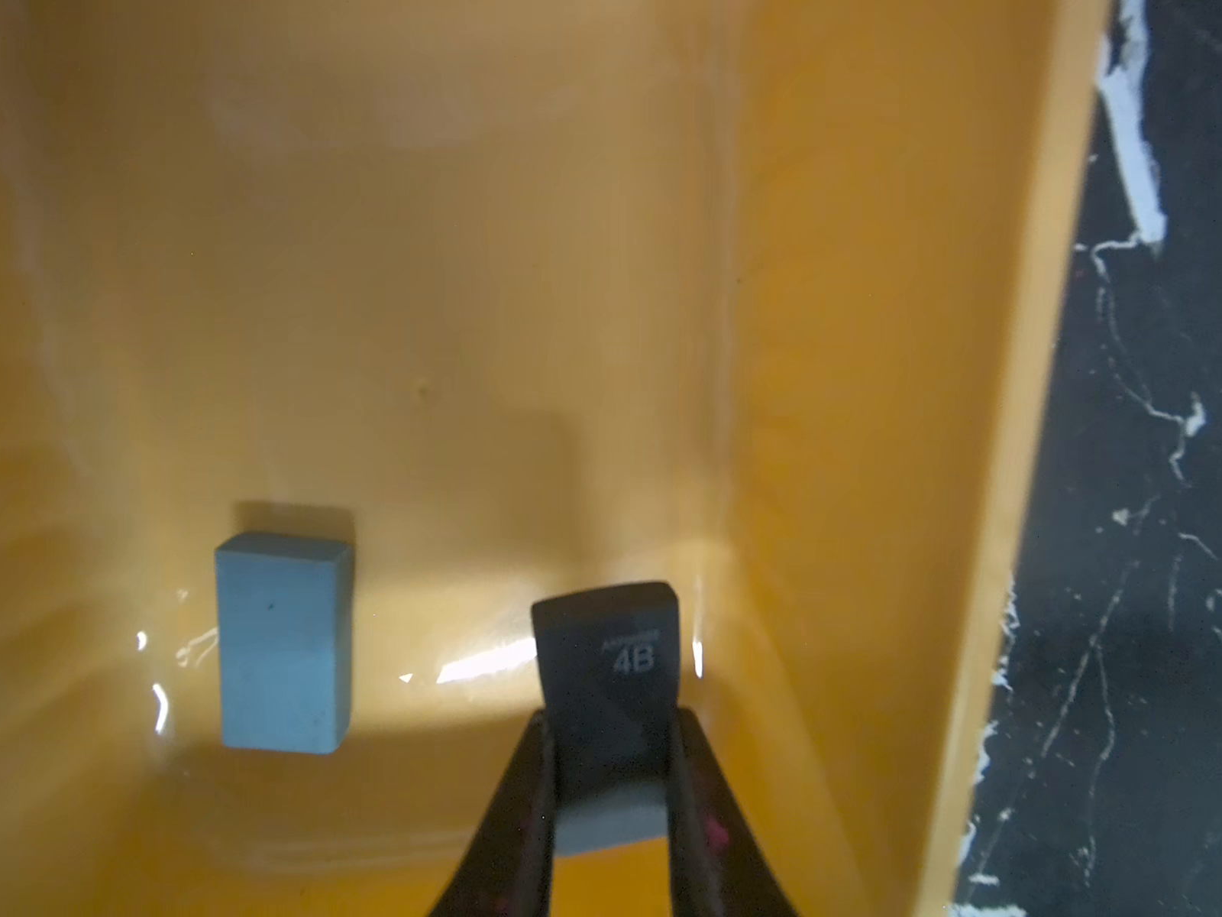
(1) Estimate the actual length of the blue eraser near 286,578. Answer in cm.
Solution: 4.6
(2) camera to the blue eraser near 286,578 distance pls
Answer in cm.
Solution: 10.7
